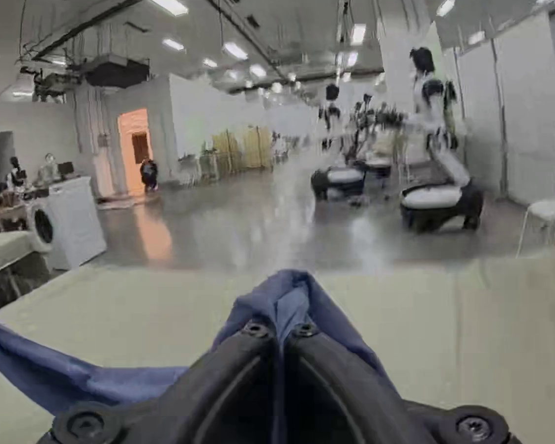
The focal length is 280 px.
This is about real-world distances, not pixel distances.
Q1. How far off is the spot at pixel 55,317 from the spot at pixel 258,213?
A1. Roughly 10.4 ft

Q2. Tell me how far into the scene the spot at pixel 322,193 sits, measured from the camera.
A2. Roughly 11.9 ft

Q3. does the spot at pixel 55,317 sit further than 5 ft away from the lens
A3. No

